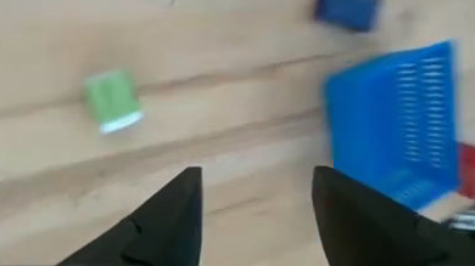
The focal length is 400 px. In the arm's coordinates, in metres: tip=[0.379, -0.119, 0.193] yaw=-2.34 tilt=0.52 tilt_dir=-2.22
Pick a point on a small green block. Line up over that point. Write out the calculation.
Small green block: pixel (110, 88)
Spot straight below the gripper: (94, 68)
Error right in the image ~ 0.003 m
Error up in the image ~ -0.009 m
Image right, in the arm's axes = (cos(yaw), sin(yaw)) = (cos(-2.34), sin(-2.34)) = (-0.696, -0.718)
Image up, in the arm's axes = (-sin(yaw), cos(yaw)) = (0.718, -0.696)
Move = error right * image right + error up * image up = 0.003 * (-0.696, -0.718) + (-0.009) * (0.718, -0.696) = (-0.009, 0.004) m
New position = tip + move = (0.379, -0.119) + (-0.009, 0.004) = (0.370, -0.115) m
Distance to move = sqrt((-0.009)**2 + 0.004**2) = 0.010 m
Already lined up (within 0.02 m)? 0.010 < 0.02, so yes
